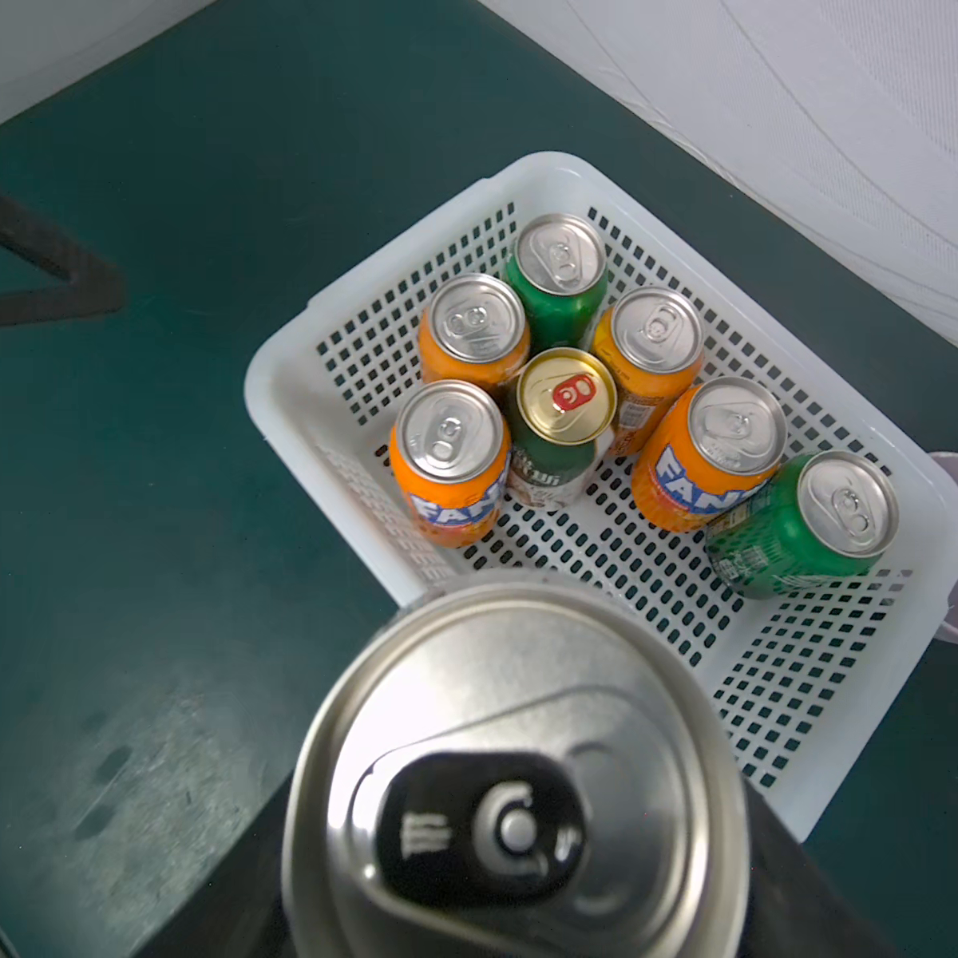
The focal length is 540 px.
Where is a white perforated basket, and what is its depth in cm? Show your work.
Position in the image: (803, 663)
Endpoints: (358, 265), (883, 715)
Size in the image = √((883 - 358)² + (715 - 265)²) = 691 px
Physical size ≈ 35.5 cm
Depth = focal length × physical size / size in the image = 540 × 35.5 / 691 = 27.7 cm
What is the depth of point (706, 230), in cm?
50.6
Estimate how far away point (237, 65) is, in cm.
53.4
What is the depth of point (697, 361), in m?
0.306
